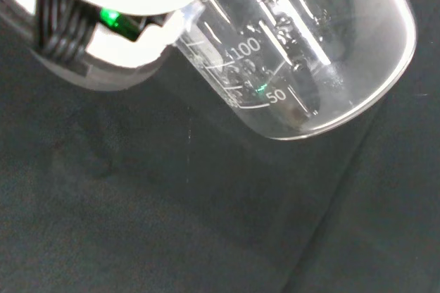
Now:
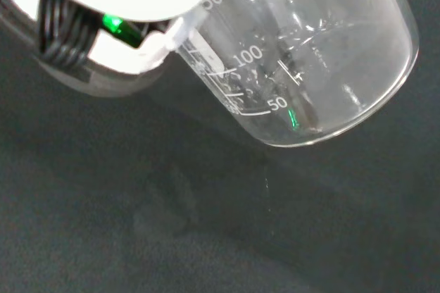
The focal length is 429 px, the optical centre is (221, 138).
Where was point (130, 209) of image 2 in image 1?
[50, 147]
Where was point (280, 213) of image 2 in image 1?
[197, 164]
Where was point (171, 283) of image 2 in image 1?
[85, 222]
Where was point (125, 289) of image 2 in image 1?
[36, 226]
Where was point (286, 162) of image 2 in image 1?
[210, 116]
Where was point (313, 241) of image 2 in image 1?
[221, 191]
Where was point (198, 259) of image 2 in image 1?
[115, 201]
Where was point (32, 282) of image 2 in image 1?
out of view
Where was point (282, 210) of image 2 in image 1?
[200, 161]
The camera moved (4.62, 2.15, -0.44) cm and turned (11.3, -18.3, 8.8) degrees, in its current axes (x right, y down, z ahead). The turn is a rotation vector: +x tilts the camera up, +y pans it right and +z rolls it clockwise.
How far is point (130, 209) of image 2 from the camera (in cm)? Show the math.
Match in image 1: (50, 147)
Lens distortion: small
Corrected for the turn = (50, 147) rotated by (-11.3, 18.3, -8.8) degrees = (202, 245)
Shift in x = 202 - 130 = 72 px
Pixels from centre = 202 - 221 = -19 px
Depth = (focal length * move right - pixels from centre * move ahead) / shift = (429 * 4.62 - (-19) * (-0.44)) / 72 = (1981.98 - 8.36) / 72 = 1973.62 / 72 = 27.4 cm
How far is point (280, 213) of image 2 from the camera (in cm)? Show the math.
Match in image 1: (197, 164)
Lens distortion: small
Corrected for the turn = (197, 164) rotated by (-11.3, 18.3, -8.8) degrees = (350, 247)
Shift in x = 350 - 280 = 70 px
Pixels from centre = 350 - 221 = 129 px
Depth = (focal length * move right - pixels from centre * move ahead) / shift = (429 * 4.62 - 129 * (-0.44)) / 70 = (1981.98 - (-56.76)) / 70 = 2038.74 / 70 = 29.1 cm
